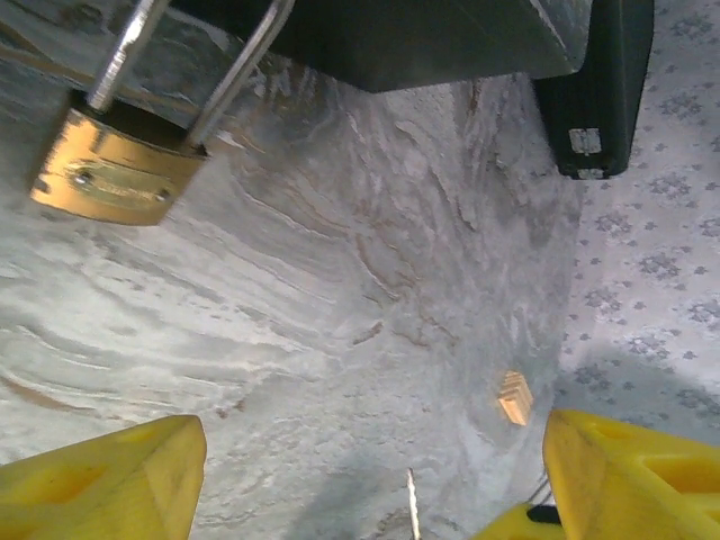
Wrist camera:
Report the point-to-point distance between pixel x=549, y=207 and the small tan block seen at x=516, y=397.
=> 19.8 cm.
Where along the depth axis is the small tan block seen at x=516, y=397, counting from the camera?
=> 41.0 cm.
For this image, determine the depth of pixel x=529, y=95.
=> 36.9 cm.
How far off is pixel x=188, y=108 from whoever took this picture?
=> 12.8 cm.
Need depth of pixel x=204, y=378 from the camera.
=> 14.3 cm.
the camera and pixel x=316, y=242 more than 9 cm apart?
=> Yes.
